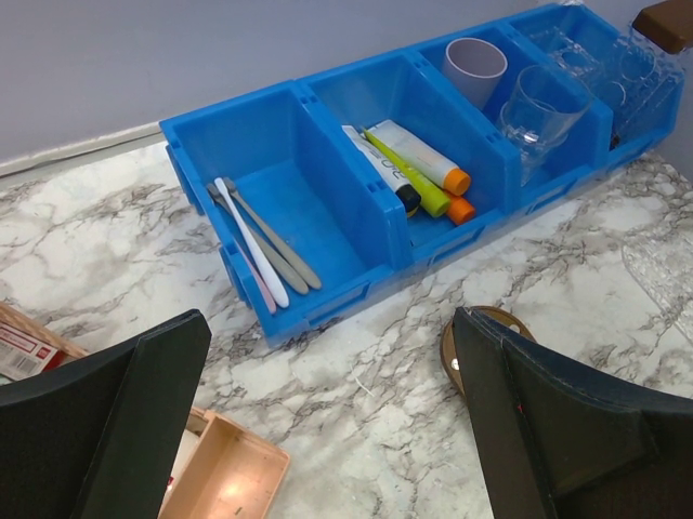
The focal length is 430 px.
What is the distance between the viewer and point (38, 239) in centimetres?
47.1

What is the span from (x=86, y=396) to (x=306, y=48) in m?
0.621

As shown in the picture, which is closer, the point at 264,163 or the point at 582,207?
the point at 264,163

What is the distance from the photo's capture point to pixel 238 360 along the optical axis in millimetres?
424

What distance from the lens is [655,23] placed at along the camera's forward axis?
0.451 m

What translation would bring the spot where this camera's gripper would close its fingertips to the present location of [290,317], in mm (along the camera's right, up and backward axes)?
(-48, -30, -242)

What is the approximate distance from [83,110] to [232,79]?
7.47 inches

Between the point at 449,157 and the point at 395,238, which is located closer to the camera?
the point at 395,238

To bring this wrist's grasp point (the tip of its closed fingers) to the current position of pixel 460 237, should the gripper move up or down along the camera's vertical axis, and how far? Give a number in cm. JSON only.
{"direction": "up", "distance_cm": 4.9}

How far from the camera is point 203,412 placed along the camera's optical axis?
31.3 cm

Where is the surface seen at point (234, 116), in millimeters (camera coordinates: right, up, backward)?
(-124, 160, -452)

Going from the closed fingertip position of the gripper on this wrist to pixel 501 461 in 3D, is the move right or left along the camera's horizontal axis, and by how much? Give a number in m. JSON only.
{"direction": "right", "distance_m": 0.045}

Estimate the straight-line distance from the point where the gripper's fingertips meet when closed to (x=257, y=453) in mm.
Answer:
288

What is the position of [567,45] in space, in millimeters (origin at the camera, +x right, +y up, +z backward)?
(312, 315, -603)

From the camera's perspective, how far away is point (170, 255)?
0.475 m

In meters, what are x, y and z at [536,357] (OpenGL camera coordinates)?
(0.042, -0.021, -0.096)

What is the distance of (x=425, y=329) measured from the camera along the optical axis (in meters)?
0.459

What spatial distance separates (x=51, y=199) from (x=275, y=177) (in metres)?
0.265

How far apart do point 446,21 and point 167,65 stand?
0.446m

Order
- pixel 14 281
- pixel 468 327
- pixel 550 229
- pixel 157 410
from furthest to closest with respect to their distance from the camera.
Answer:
pixel 550 229 → pixel 14 281 → pixel 468 327 → pixel 157 410

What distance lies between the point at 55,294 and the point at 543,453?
0.498m

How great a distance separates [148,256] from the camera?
0.472 m

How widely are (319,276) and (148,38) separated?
1.119 ft

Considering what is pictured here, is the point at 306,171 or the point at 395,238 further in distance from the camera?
the point at 306,171

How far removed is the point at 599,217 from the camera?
55.9 cm

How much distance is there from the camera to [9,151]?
1.685ft

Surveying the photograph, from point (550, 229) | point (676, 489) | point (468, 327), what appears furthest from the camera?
point (550, 229)
